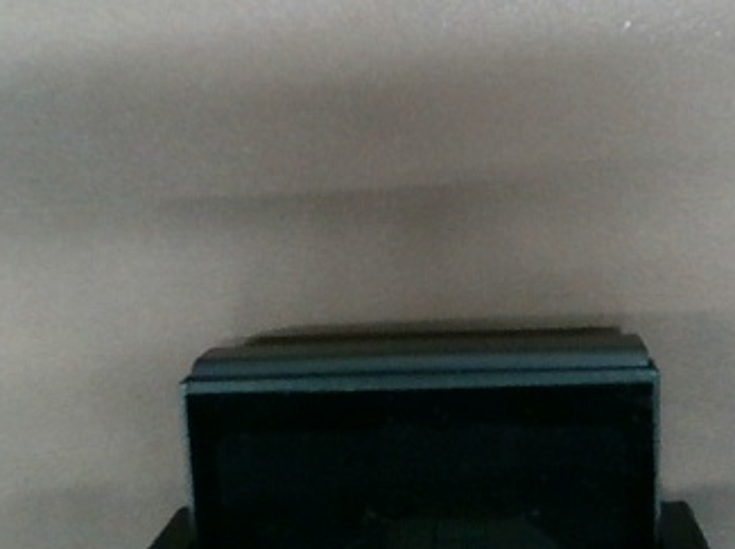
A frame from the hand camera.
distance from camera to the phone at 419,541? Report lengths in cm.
roughly 14.2 centimeters
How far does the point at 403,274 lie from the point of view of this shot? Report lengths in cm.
roughly 14.4 centimeters
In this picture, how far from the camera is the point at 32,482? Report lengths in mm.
roughly 167 millimeters
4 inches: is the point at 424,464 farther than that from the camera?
yes
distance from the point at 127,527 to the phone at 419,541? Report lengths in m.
roughly 0.057 meters
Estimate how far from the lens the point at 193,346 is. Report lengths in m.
roughly 0.154 meters
